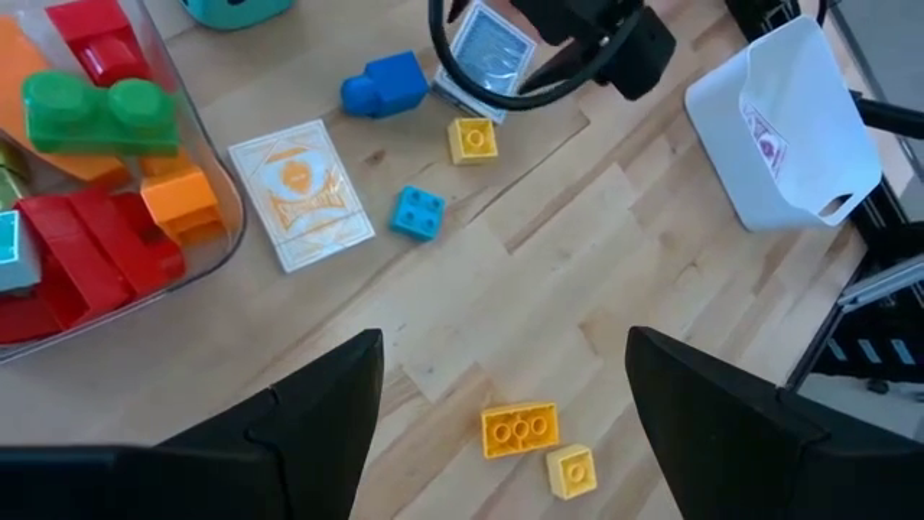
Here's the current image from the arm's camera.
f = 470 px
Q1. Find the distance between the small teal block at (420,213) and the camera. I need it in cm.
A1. about 34.7cm

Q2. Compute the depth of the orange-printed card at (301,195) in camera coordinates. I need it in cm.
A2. about 31.5cm

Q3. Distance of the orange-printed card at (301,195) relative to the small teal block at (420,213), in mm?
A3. about 85mm

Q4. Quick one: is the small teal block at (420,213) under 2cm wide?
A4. no

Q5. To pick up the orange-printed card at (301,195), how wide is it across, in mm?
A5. about 65mm

